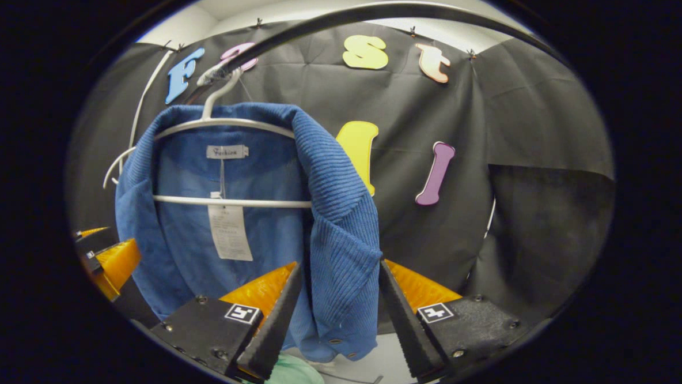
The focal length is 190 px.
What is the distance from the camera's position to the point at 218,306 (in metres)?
0.057

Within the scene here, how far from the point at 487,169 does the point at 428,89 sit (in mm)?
512

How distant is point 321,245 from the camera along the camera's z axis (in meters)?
0.157

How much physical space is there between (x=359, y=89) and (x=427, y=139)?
13.44 inches

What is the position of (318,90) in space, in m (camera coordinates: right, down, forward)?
(-0.081, -0.415, 0.572)

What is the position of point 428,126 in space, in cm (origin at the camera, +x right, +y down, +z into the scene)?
(34.9, -29.6, 64.1)

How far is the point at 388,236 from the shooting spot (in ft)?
2.256

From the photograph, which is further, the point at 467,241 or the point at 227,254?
the point at 467,241

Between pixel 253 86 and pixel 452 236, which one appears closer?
pixel 253 86

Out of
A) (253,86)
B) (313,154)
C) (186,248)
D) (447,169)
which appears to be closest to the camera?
(313,154)

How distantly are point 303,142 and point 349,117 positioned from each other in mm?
518

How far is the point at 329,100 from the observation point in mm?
581

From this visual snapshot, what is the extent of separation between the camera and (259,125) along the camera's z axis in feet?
0.530

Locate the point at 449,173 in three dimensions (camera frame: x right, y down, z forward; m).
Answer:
(0.455, -0.089, 0.679)

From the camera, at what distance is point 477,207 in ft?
2.338

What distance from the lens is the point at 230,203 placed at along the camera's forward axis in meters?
0.174

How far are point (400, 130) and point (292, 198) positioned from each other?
1.875 ft

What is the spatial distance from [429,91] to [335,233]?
0.806 metres

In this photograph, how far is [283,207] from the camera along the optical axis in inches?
7.80

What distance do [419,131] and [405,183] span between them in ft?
0.781

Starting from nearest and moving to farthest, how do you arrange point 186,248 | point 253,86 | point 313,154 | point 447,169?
point 313,154, point 186,248, point 253,86, point 447,169

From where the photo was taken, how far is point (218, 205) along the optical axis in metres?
0.175

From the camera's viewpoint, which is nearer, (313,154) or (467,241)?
(313,154)
